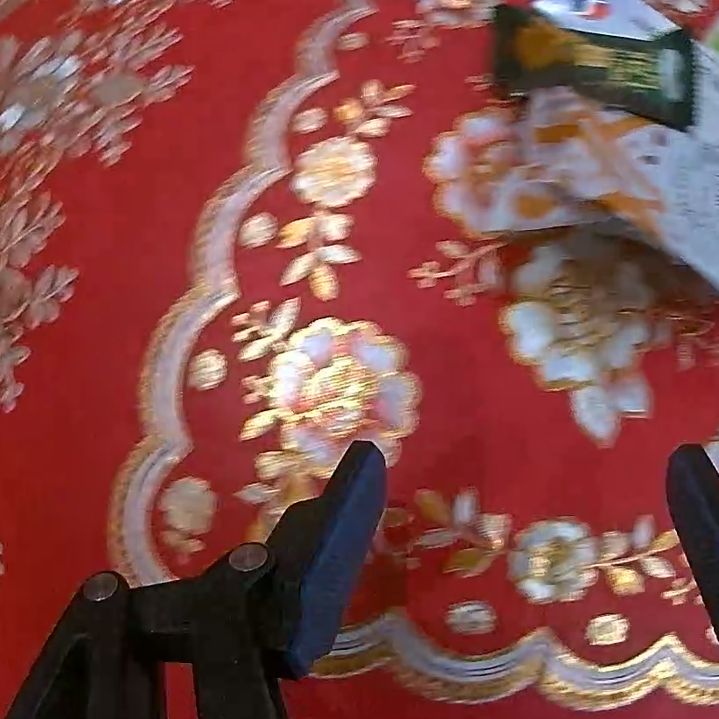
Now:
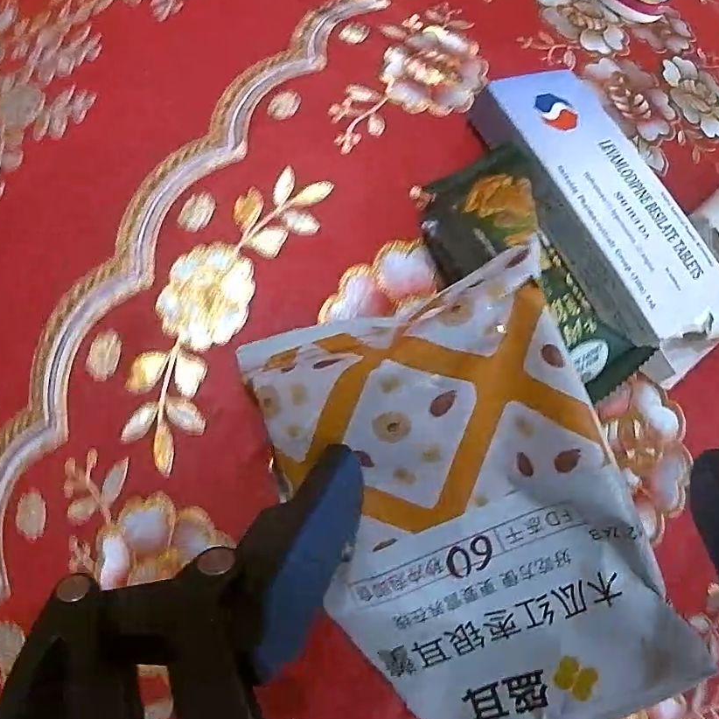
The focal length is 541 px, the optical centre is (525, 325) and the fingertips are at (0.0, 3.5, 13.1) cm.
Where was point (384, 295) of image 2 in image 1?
[473, 146]
